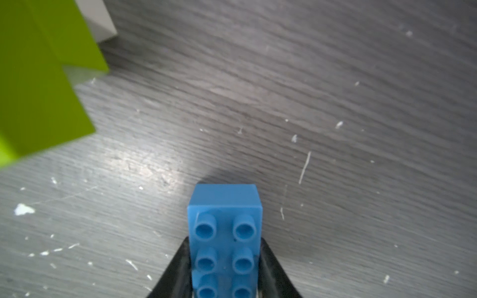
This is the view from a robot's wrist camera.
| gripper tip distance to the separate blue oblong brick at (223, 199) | 0.037 metres |
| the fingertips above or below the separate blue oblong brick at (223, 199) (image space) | below |
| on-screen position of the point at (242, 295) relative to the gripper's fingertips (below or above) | below |
